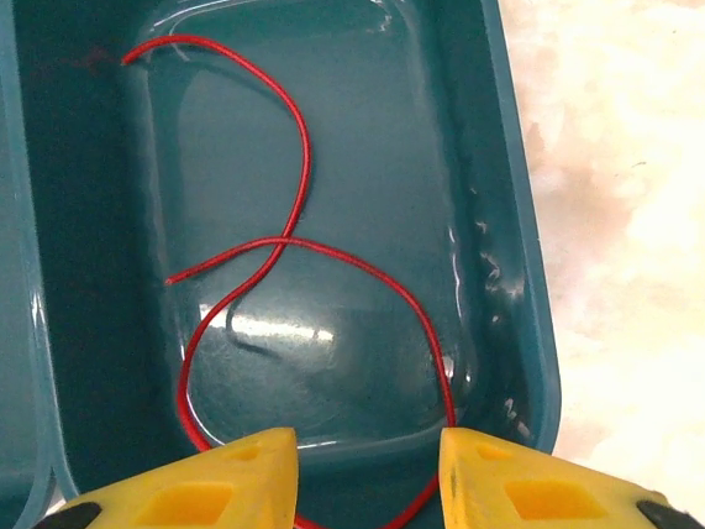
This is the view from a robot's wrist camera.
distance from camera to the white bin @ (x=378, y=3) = Not in the image
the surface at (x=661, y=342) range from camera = 8.1 in
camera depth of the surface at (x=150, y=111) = 8.9 in
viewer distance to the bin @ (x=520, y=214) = 5.9 in
